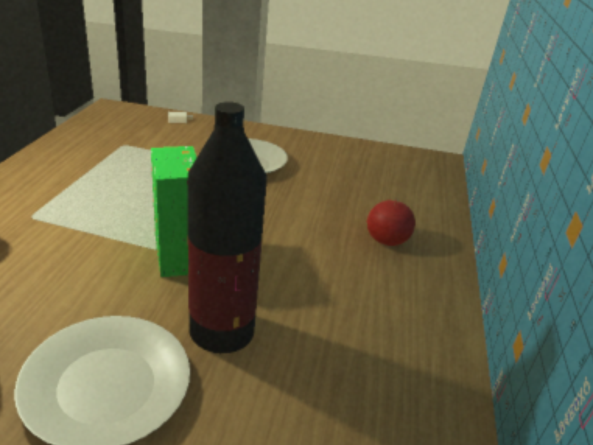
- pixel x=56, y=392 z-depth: 0.579 metres.
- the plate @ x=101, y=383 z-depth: 0.598 metres.
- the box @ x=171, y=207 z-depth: 0.717 metres.
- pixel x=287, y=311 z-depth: 0.747 metres.
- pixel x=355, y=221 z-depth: 0.969 metres.
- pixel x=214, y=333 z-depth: 0.648 metres.
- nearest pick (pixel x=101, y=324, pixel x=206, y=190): Pixel x=206, y=190.
